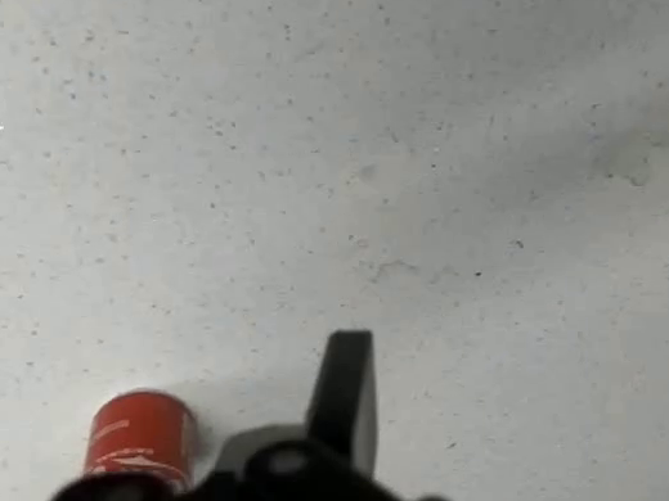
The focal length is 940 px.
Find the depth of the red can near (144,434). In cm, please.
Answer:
51.3 cm
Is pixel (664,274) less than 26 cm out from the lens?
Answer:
no
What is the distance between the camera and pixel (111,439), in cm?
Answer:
51.2 cm
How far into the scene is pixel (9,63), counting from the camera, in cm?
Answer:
44.9 cm
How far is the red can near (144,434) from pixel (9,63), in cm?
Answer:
19.9 cm
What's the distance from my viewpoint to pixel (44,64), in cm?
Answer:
45.0 cm
